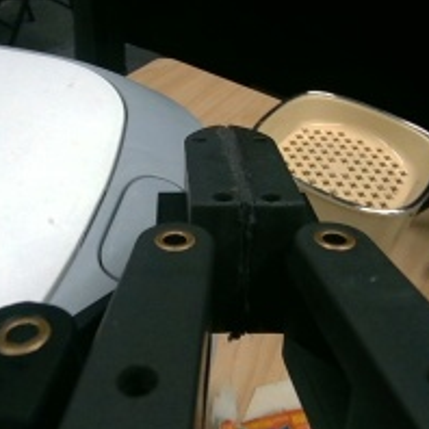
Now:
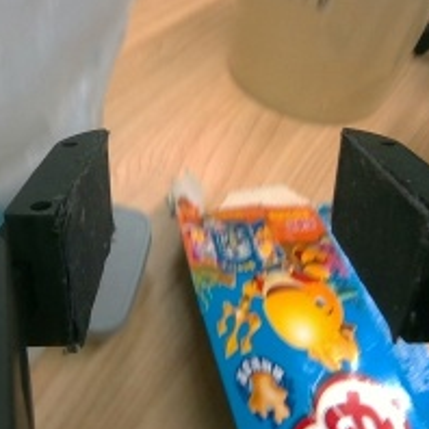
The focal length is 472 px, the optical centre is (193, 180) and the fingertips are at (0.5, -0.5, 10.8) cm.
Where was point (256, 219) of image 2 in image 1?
[282, 426]
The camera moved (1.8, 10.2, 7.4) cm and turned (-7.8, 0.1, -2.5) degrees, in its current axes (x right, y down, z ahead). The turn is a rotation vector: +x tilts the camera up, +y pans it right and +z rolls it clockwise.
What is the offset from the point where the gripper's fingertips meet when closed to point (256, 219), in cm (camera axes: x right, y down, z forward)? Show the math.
Same point in image 1: (282, 426)
Lens distortion: small
Without the rotation = (282, 426) rotated by (7.8, -0.1, 2.5) degrees = (267, 353)
Disparity in y = 353 - 219 = 134 px
Pixels from centre = 353 - 180 = 173 px
Depth = (focal length × move down - pixels from centre × move ahead) / disparity = (472 × 10.2 - 173 × 7.4) / 134 = (4814.4 - 1280.2) / 134 = 3534.2 / 134 = 26.4 cm
Right of the camera = (x - centre x) × depth / focal length = (256 - 193) × 26.4 / 472 = 3.5 cm
Down from the camera = (y - centre y) × depth / focal length = (219 - 180) × 26.4 / 472 = 2.2 cm
Offset = (right, down, depth) - fingertips = (3.5, 2.2, 26.4) - (0.5, -0.5, 10.8) = (3.0, 2.7, 15.6) cm
Between the fingers? no
